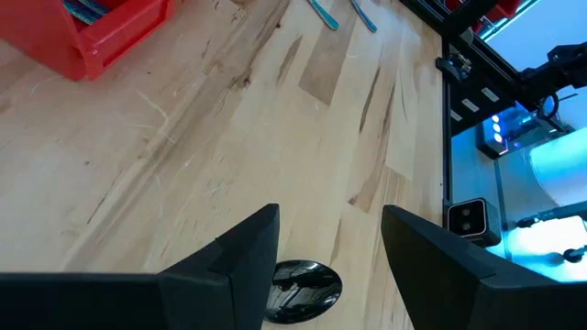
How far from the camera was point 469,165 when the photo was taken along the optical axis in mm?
2218

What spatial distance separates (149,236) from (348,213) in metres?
0.18

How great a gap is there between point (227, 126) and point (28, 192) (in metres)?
0.14

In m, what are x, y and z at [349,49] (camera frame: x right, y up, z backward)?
(0.074, 0.163, -0.408)

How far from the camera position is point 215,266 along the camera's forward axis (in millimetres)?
63

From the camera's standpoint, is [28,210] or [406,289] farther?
[28,210]

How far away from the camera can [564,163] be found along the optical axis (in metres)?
2.55

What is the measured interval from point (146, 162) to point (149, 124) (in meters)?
0.03

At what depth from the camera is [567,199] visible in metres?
2.49

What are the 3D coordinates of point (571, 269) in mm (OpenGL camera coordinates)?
(2168, -802, -2313)

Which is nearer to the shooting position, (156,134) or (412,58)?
(156,134)

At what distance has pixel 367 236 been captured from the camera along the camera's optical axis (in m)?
0.31

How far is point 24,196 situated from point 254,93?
193 mm

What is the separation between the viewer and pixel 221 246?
7.3 centimetres

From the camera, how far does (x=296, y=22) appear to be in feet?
1.23

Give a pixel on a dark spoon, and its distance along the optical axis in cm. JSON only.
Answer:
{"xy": [303, 284], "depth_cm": 22.3}

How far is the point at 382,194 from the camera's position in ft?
1.09

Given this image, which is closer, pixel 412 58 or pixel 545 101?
pixel 412 58
